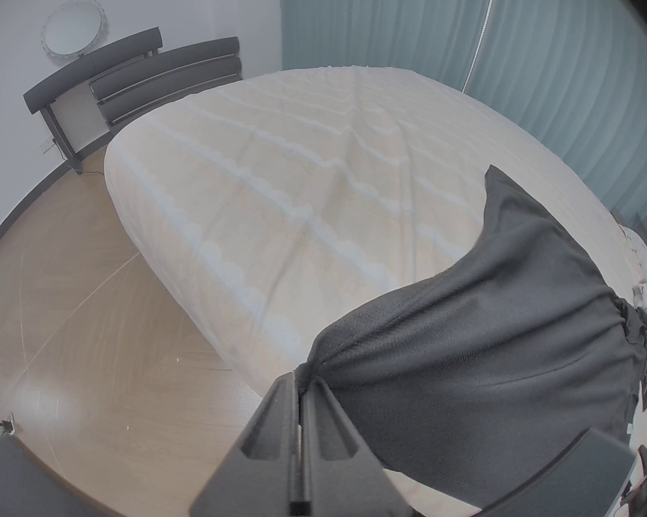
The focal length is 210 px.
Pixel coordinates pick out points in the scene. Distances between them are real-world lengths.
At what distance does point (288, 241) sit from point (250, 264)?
34 mm

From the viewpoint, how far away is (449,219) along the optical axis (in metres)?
0.196

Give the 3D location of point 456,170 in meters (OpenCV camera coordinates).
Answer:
(0.189, -0.124, 0.260)

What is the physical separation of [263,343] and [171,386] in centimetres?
52.2

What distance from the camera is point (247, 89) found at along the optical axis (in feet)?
1.198

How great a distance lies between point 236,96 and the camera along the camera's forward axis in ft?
1.117

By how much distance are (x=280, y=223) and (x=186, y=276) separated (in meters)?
0.089

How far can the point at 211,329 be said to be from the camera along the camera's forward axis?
5.80 inches

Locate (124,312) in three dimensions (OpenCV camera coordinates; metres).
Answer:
(-0.615, 0.164, 0.466)

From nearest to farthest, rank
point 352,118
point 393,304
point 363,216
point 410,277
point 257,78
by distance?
point 393,304 < point 410,277 < point 363,216 < point 352,118 < point 257,78

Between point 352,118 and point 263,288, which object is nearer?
point 263,288

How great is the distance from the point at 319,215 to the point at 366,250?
4.8 cm

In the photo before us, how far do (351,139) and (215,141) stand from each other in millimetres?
174

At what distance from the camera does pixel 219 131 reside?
0.815 ft

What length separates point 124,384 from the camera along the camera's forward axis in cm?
36.1

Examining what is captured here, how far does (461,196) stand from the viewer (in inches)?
8.75

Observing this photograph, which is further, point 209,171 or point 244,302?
point 209,171

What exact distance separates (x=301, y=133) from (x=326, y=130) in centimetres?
3.6

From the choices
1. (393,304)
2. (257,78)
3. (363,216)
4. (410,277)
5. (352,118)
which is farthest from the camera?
(257,78)

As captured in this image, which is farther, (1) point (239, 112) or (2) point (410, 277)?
(1) point (239, 112)

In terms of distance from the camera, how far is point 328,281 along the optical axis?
142 millimetres

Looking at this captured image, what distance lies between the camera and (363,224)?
6.85 inches

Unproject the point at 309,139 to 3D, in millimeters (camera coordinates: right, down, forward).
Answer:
(-15, -151, 246)
